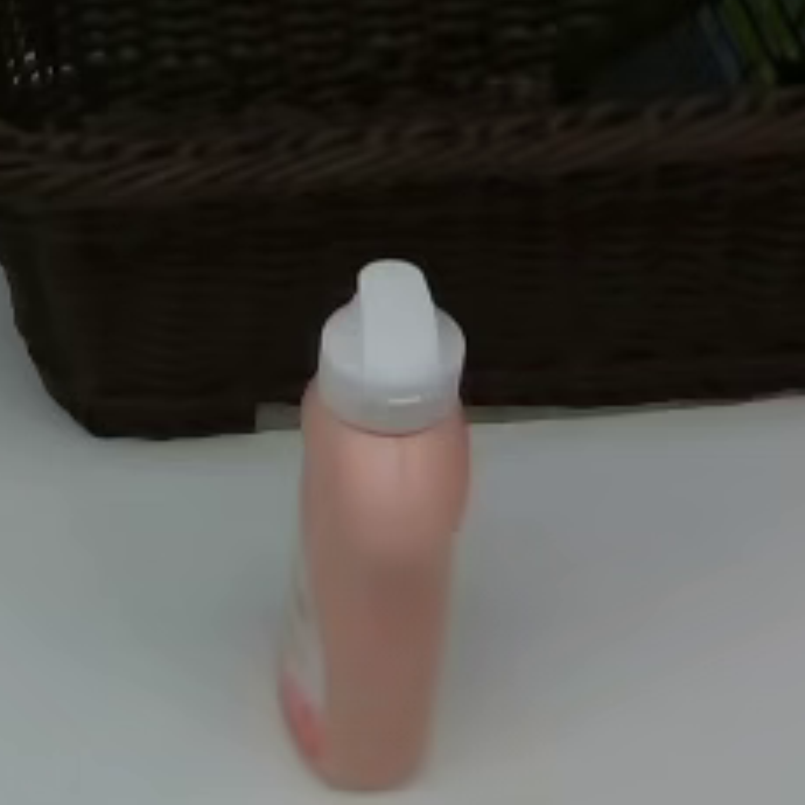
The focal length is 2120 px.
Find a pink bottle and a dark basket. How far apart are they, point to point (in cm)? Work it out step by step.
Pink bottle: at (383, 421), depth ≈ 40.7 cm
Dark basket: at (204, 85), depth ≈ 62.4 cm
Offset in the image plane ≈ 13.1 cm
Depth offset = 62.4 − 40.7 = 21.7 cm
Distance = √(offset in the image plane² + depth offset²) = √(13.1² + 21.7²) = 25.3 cm
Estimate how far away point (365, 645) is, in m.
0.44
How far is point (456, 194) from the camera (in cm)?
47.4
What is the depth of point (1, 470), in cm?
53.8
